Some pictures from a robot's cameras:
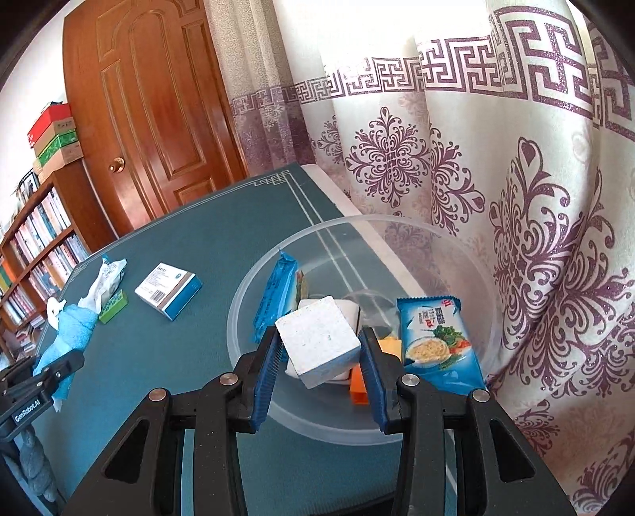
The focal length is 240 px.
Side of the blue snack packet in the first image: right.
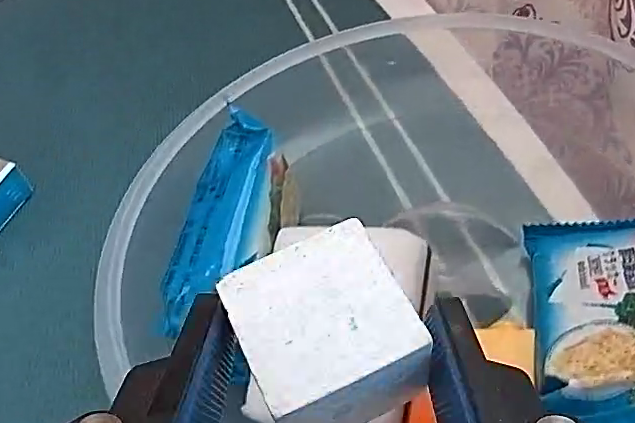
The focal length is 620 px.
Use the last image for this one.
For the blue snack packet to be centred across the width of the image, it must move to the left.
